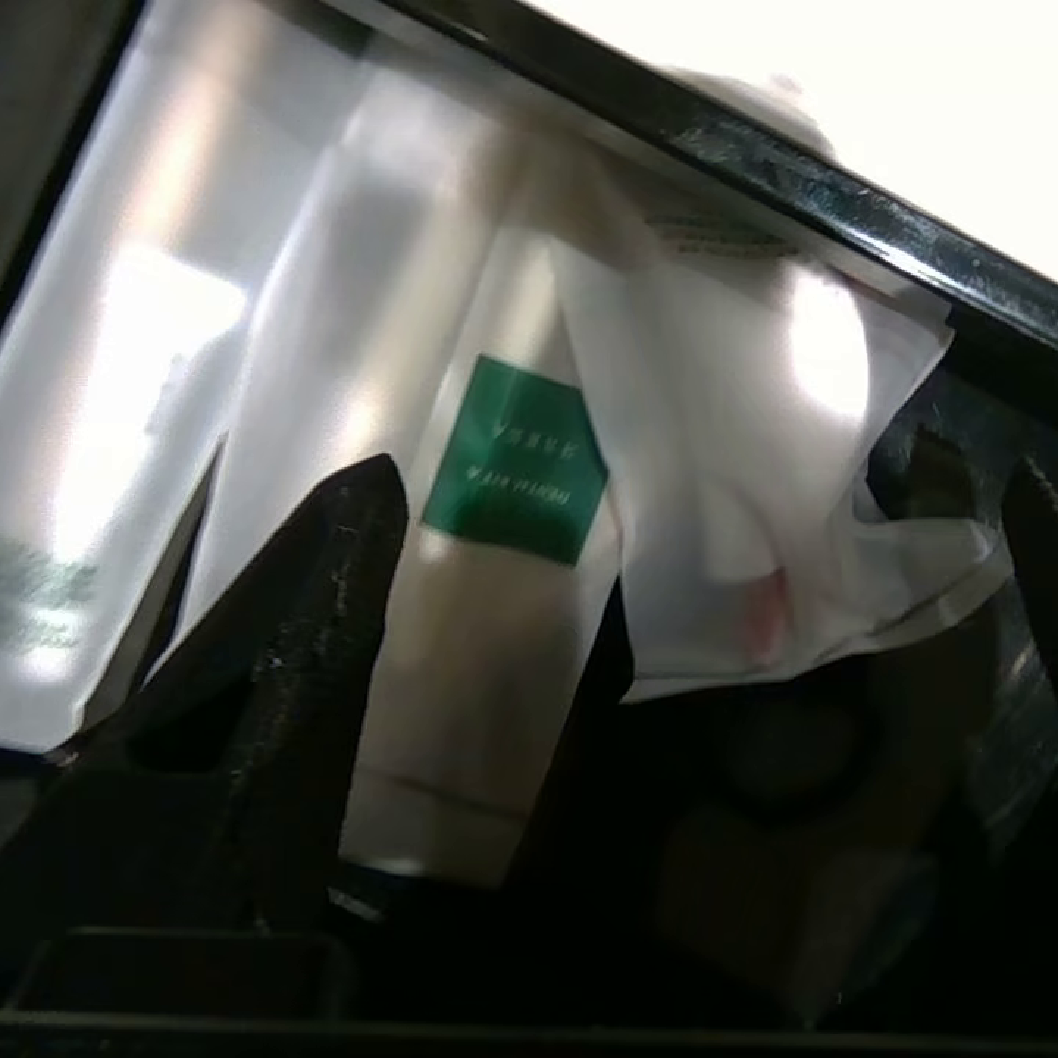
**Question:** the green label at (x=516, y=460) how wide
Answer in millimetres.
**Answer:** 25 mm

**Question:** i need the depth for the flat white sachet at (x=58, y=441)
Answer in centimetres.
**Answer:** 15.1 cm

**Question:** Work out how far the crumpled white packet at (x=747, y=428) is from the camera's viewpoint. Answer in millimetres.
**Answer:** 140 mm

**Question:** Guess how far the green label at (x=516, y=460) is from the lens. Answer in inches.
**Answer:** 5.9 in

